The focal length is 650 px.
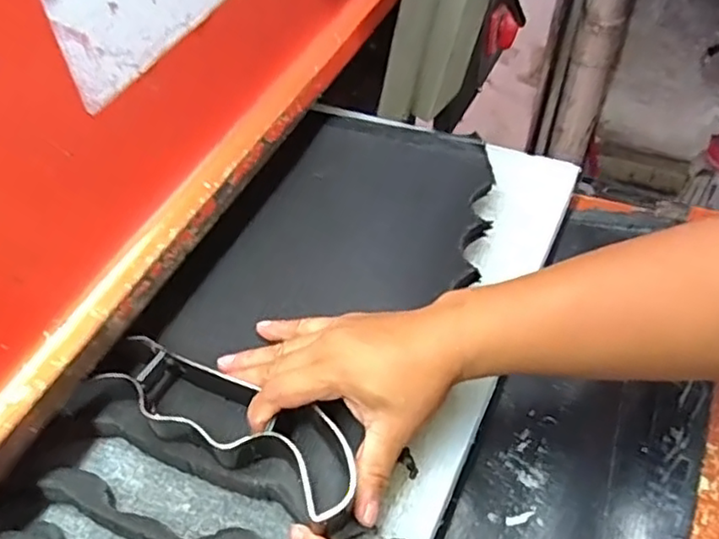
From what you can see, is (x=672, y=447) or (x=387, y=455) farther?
(x=672, y=447)

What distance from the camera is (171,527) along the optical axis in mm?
406

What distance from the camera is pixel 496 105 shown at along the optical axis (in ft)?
6.020

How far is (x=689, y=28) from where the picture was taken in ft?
5.875

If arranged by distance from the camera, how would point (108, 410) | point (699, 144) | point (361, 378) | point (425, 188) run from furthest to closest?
point (699, 144) > point (425, 188) > point (108, 410) > point (361, 378)

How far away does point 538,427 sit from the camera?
490mm

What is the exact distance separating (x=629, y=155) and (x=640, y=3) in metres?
0.508

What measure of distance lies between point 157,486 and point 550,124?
184.1 cm

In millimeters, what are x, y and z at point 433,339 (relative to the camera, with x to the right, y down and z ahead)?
(44, 42, 397)

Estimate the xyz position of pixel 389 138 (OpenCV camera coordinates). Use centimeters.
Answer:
(2.7, -12.2, 62.0)

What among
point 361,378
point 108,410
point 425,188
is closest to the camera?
point 361,378

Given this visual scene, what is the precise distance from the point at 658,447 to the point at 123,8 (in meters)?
0.442

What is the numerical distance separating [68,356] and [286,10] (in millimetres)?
361

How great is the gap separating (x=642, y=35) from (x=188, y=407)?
1.784 metres

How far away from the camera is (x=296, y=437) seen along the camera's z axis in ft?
1.410

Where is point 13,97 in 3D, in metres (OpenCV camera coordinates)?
(-0.176, -0.087, 0.326)

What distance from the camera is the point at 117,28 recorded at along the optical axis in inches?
14.83

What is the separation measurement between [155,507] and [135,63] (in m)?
0.283

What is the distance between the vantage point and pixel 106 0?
0.364 metres

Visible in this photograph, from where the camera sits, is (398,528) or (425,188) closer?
(398,528)

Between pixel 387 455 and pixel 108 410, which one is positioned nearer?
pixel 387 455

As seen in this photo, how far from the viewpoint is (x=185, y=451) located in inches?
16.36

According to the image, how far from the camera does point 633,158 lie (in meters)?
2.112
